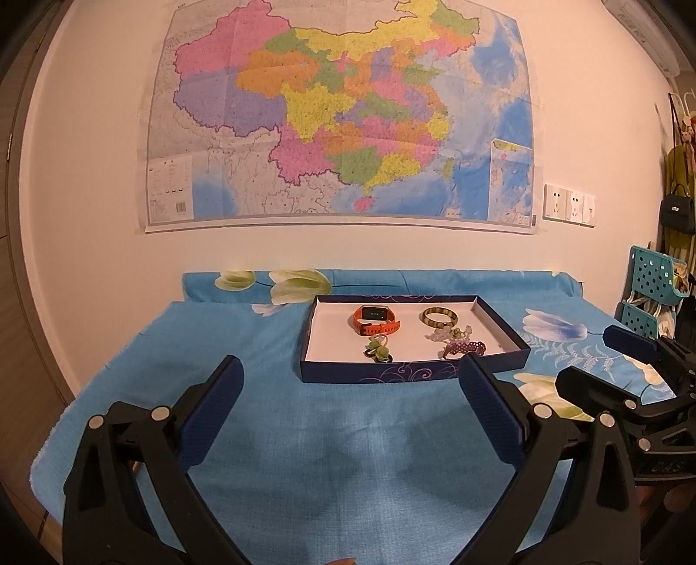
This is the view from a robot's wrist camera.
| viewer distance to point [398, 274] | 53.4 centimeters |
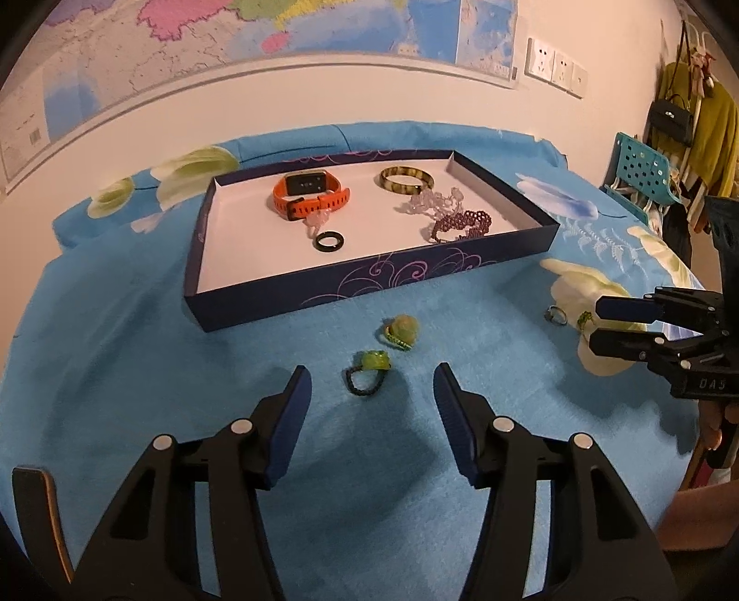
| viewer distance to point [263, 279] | 14.5 centimeters |
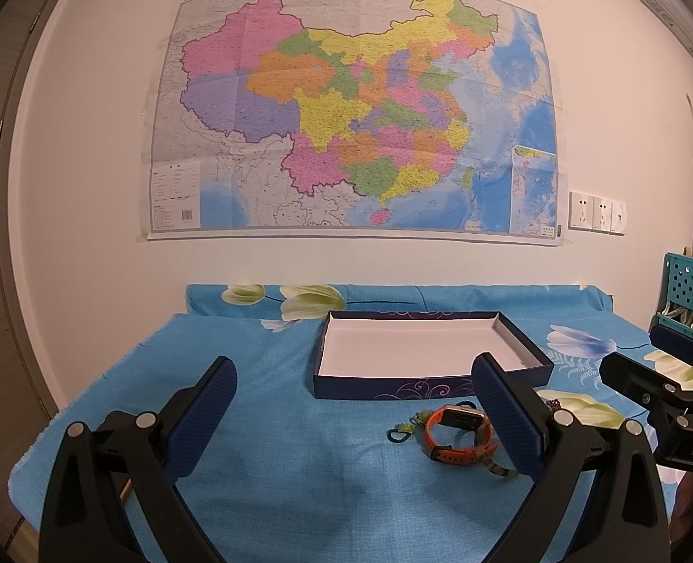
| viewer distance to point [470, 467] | 20.1 centimeters |
